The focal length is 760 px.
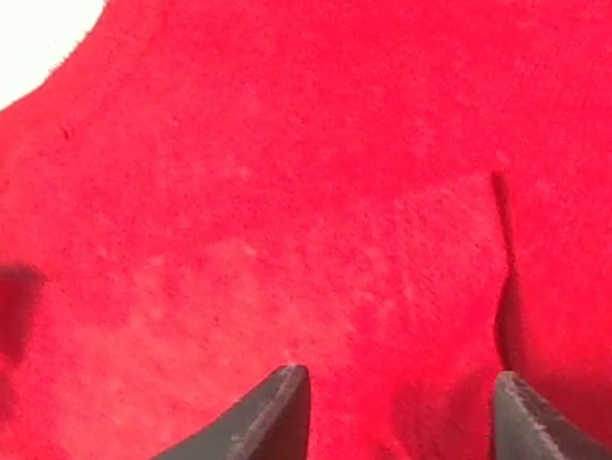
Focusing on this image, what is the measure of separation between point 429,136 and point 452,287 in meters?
0.034

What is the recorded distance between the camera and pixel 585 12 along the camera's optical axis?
150 mm

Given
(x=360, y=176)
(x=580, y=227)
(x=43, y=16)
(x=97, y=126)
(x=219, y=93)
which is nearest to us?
(x=580, y=227)

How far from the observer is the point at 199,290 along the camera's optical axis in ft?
0.644

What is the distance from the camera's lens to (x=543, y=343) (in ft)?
0.483

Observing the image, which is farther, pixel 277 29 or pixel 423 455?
pixel 277 29

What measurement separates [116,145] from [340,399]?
0.099 metres

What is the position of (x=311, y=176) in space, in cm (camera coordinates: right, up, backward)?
(0.2, 1.2, -18.4)

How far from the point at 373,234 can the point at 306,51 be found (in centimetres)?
5.0

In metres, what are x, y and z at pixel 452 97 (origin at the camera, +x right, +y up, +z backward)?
(0.032, 0.029, -0.166)

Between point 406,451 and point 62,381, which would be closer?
point 406,451

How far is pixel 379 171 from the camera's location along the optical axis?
6.83 inches

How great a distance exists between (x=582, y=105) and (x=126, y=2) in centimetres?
13.6

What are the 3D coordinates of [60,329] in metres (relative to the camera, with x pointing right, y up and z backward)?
(-0.069, -0.028, -0.222)

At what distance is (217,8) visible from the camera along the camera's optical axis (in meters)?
0.207

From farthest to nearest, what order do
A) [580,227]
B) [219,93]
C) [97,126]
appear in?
1. [97,126]
2. [219,93]
3. [580,227]

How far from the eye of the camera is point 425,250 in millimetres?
164

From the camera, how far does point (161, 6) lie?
21.9 cm

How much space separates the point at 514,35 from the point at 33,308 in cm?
15.4

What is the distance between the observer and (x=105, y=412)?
21.1 centimetres

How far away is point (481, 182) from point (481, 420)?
50mm

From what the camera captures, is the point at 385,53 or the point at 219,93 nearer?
the point at 385,53

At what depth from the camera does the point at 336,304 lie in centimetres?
17.5
